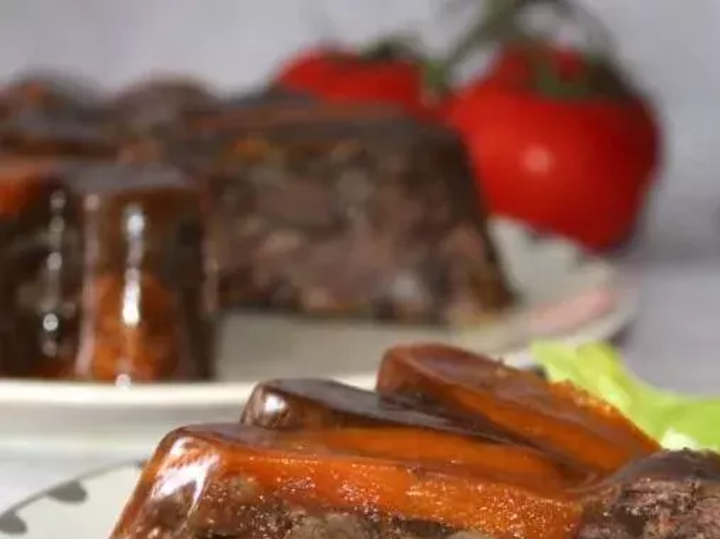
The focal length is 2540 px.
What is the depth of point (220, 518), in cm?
40.8
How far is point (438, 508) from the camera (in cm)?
40.7
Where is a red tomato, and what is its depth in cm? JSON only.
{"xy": [561, 159], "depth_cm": 73.9}
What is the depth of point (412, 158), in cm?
64.2
